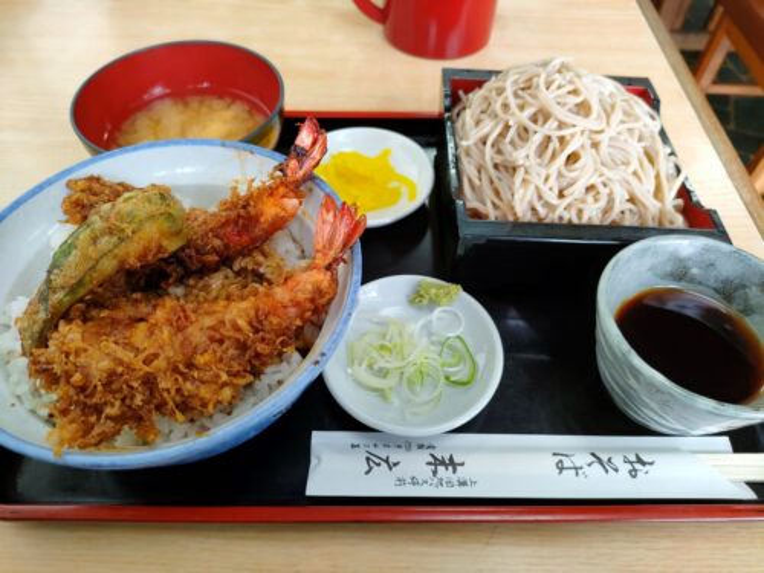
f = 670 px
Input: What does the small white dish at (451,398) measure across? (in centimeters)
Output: 8.4 cm.
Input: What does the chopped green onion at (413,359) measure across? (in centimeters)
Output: 6.1 cm.
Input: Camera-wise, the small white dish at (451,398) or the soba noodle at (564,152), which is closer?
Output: The small white dish.
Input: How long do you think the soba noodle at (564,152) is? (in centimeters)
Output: 13.5 cm.
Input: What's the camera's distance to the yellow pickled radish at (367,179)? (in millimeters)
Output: 409 mm.
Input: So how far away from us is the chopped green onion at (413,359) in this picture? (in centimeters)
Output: 33.6 cm.
